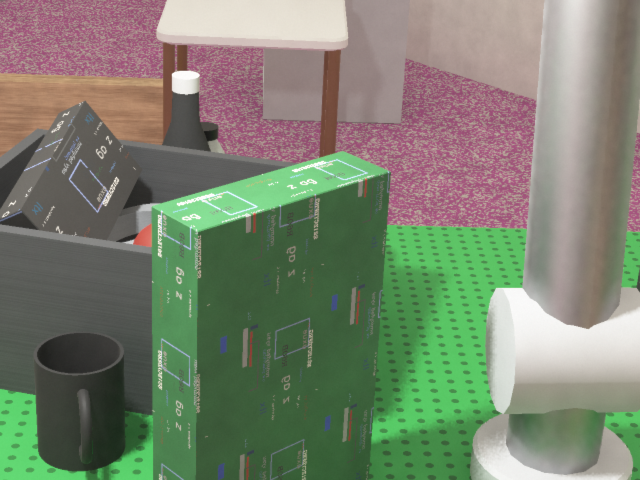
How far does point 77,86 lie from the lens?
3.384 m

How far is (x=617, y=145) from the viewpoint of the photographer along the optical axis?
108.9 centimetres

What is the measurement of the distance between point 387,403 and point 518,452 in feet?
0.600

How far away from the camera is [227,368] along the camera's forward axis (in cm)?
104.1

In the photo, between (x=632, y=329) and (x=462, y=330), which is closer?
(x=632, y=329)

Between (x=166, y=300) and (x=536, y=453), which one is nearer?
(x=166, y=300)

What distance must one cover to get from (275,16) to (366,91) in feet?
2.333

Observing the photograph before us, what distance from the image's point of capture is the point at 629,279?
63.77 inches

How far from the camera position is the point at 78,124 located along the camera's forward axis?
1382 mm

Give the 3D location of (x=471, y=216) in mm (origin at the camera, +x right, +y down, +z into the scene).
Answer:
(374, -58, 3388)

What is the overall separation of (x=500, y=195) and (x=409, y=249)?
1890 millimetres

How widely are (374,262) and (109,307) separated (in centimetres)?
28.4

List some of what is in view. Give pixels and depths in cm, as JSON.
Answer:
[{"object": "mug", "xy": [80, 400], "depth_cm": 116.3}]

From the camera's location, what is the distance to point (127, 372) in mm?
1288

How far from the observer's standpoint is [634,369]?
1131mm

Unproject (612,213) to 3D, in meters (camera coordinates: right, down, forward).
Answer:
(0.236, -0.021, 1.106)

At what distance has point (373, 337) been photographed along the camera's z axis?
1.150 meters
